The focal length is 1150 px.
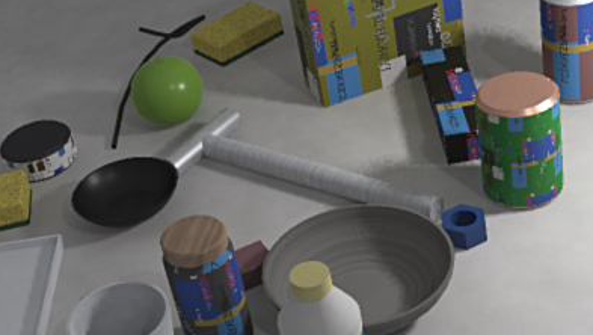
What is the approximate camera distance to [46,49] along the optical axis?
61.57 inches

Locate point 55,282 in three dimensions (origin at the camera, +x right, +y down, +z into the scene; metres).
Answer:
(-0.239, 0.115, 1.123)

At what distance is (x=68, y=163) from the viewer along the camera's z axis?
1.29 metres

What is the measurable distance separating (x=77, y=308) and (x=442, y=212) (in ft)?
1.24

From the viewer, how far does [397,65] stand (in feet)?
4.32

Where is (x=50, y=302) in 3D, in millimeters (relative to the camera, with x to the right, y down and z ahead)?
(-238, 131, 1097)

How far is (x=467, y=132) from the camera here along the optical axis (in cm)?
116.2

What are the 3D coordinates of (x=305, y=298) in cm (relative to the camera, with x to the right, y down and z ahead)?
(0.7, 9.6, 85.0)

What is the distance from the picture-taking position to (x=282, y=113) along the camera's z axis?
131.7cm

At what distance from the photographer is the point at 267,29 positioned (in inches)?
57.26

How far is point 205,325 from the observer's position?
96.9 cm

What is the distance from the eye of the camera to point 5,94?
1475mm

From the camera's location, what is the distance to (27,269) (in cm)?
114.8
